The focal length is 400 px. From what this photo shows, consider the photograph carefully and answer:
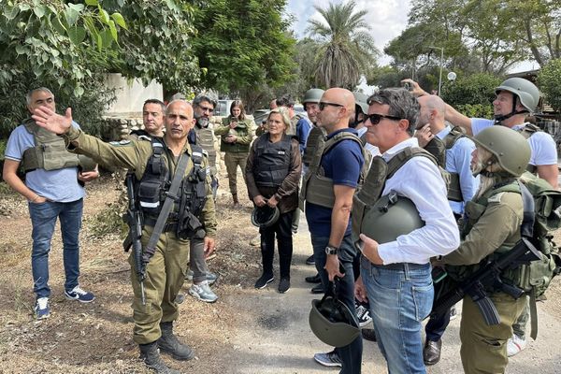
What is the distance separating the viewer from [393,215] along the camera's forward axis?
181 centimetres

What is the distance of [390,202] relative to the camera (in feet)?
5.97

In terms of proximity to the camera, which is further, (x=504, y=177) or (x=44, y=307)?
(x=44, y=307)

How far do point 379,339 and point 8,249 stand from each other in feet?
17.2

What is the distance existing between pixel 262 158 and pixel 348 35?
28393 mm

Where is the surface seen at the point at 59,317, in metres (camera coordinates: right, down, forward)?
(-1.96, 1.16, 3.55)

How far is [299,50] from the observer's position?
1390 inches

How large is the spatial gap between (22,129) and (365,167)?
2.90 meters

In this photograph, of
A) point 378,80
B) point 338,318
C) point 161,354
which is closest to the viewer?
point 338,318

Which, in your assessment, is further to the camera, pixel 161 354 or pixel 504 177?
pixel 161 354

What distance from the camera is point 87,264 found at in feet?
15.7

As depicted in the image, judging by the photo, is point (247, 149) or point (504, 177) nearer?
point (504, 177)

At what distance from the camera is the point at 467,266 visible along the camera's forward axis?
2256 mm

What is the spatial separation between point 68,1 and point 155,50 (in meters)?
1.40

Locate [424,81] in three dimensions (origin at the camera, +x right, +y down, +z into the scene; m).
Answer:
(14.97, -10.90, 41.47)

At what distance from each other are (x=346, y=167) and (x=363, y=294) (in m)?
0.80

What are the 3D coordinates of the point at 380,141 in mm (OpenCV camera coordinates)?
(484, -221, 1947)

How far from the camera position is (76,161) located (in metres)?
3.58

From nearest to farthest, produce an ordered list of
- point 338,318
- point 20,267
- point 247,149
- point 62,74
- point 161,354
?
point 338,318, point 161,354, point 62,74, point 20,267, point 247,149

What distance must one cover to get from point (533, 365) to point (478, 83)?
23.2 m

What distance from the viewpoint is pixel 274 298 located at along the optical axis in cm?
412

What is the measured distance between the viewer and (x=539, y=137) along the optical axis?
10.0ft

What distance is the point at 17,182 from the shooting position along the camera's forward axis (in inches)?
128
